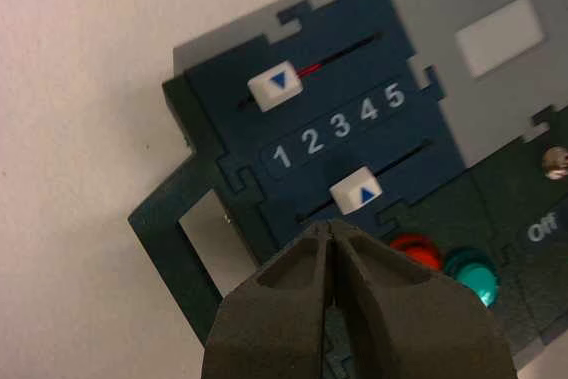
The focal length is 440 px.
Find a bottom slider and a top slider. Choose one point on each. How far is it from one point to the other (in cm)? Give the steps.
Bottom slider: pixel (356, 193), depth ≈ 18.0 cm
Top slider: pixel (274, 84), depth ≈ 16.8 cm
Difference in the image plane ≈ 5.4 cm
Depth difference = 18.0 - 16.8 = 1.2 cm
Total distance = sqrt(difference in the image plane^2 + depth difference^2) = sqrt(5.4^2 + 1.2^2) = 5.5 cm
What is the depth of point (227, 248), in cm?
26.1
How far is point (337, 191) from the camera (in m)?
0.184
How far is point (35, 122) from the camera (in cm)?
23.7
